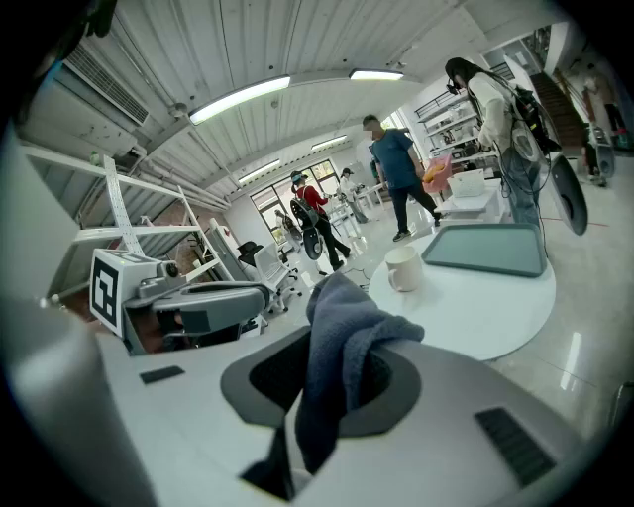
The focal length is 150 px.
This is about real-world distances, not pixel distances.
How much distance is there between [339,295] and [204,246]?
2012 mm

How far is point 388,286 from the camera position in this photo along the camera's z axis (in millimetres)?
394

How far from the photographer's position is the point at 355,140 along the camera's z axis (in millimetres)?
4421

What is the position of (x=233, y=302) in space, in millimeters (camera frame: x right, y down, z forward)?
(-74, 43, 110)

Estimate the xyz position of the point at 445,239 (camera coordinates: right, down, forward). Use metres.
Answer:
(0.426, -0.041, 0.430)

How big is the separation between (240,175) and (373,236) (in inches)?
141.38

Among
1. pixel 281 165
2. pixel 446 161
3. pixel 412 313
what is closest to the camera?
pixel 412 313

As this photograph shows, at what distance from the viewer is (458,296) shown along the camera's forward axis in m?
0.24

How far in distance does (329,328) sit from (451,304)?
30.3cm

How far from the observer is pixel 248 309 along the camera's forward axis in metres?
0.12

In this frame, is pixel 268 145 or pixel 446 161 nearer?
pixel 446 161

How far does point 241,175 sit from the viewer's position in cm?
340.2

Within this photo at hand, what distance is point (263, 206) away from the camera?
4.27 meters

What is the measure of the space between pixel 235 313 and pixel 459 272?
44.3cm

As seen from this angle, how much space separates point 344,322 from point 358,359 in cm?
2.3

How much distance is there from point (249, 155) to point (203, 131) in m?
1.49

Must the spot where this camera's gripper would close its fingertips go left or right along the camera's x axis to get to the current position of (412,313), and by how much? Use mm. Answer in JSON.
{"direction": "right", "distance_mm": 199}

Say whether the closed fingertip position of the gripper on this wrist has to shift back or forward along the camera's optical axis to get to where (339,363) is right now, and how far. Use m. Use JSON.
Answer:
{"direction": "back", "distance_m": 0.034}

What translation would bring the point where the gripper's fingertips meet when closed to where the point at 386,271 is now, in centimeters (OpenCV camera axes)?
(21.8, 1.5, 35.4)

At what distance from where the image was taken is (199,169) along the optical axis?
2.25 m

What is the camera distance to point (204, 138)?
64.32 inches

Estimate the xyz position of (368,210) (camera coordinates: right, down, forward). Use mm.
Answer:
(1222, -1072, 3782)

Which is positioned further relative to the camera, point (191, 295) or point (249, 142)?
point (249, 142)

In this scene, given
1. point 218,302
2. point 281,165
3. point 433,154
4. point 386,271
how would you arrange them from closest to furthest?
point 218,302 → point 386,271 → point 433,154 → point 281,165

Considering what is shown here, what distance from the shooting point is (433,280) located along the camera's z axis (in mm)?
319

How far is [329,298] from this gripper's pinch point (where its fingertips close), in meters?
0.02
